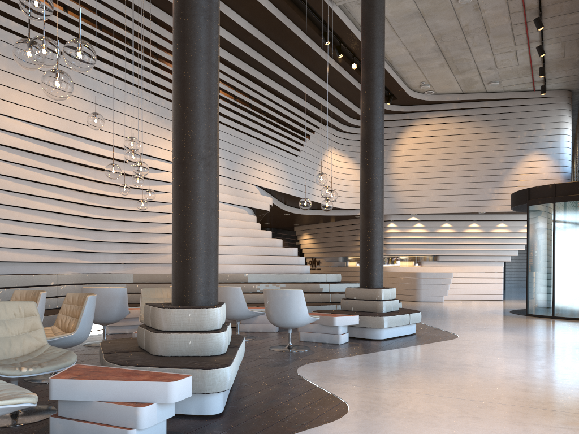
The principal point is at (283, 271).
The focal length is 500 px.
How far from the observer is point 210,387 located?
129 inches

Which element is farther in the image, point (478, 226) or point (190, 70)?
point (478, 226)

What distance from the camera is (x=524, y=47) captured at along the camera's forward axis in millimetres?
11522

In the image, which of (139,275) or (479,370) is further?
(139,275)

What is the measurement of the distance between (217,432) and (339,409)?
0.95m

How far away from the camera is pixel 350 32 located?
34.2 feet

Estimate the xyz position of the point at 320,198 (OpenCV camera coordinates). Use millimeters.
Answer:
(1047, -2085, 14263)

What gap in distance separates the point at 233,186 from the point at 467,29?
6050 millimetres

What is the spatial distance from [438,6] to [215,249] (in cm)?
840

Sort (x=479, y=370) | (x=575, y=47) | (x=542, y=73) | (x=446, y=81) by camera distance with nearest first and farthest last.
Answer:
(x=479, y=370)
(x=575, y=47)
(x=542, y=73)
(x=446, y=81)

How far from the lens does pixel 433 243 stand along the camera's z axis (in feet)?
52.4

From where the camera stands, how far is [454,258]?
16207 millimetres

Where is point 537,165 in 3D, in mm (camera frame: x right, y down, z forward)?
(7306, -3043, 14354)

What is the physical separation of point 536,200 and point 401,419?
8897mm

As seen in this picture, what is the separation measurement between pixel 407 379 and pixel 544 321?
6.53m

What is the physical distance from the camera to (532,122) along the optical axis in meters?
14.4

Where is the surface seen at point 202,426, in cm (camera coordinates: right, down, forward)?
(-52, 100, 319)

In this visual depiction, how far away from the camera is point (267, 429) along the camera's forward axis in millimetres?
3136

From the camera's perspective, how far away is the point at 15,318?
3654mm

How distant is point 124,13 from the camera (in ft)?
26.0

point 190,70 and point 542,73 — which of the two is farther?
point 542,73

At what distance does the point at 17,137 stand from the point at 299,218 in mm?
11462

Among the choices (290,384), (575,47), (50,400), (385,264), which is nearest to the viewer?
(50,400)
